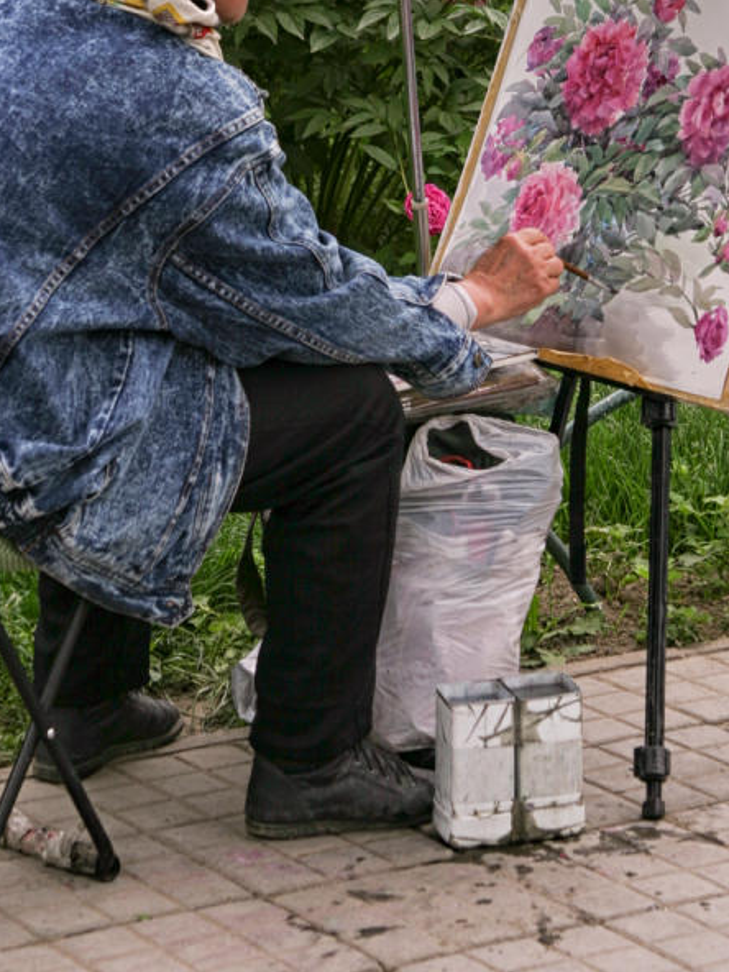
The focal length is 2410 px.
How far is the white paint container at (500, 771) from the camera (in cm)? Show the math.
Edge pixels: (510, 677), (510, 845)
Physical span ≈ 25.0 cm
Span in the image = 845 − 677 = 168 px
Distance from the camera = focal length × physical span ÷ span in the image = 2410 × 25.0 ÷ 168 = 358.6 cm
